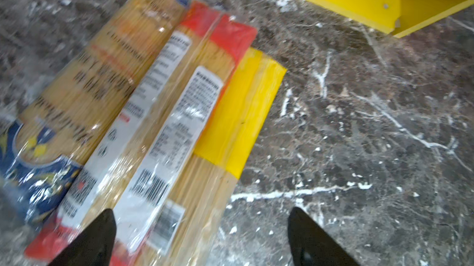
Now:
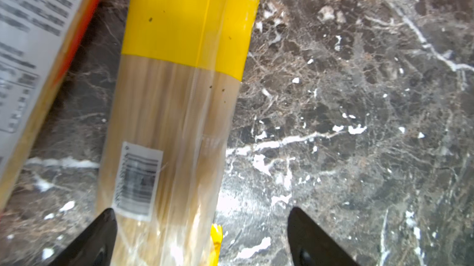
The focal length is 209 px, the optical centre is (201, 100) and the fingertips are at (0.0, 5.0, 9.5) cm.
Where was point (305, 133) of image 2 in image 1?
[328, 185]
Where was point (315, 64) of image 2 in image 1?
[329, 139]
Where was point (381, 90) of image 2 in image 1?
[377, 159]
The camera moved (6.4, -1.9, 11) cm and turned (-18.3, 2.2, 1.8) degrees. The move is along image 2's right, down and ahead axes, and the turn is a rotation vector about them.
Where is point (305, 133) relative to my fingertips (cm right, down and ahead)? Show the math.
Same point in image 1: (328, 185)
Lens distortion: small, but non-square pixels can throw off triangulation
Depth: about 17.8 cm
Right of the camera: about 8.9 cm
Down from the camera: about 2.6 cm
From the fingertips = (right, down, depth) - fingertips = (8.9, 2.6, 17.8) - (0.0, 5.0, 9.5) = (8.9, -2.4, 8.3) cm
Between the fingers? no
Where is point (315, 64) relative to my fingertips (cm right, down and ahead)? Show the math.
Same point in image 1: (329, 139)
Lens distortion: small
Corrected for the turn = (329, 139) rotated by (18.3, -2.2, -1.8) degrees = (318, 68)
Shift in y = 68 - 64 = 4 px, too small to triangulate
Depth: about 17.5 cm
Right of the camera: about 9.7 cm
Down from the camera: about -2.9 cm
From the fingertips = (right, down, depth) - fingertips = (9.7, -2.9, 17.5) - (0.0, 5.0, 9.5) = (9.7, -7.9, 8.0) cm
Between the fingers? no
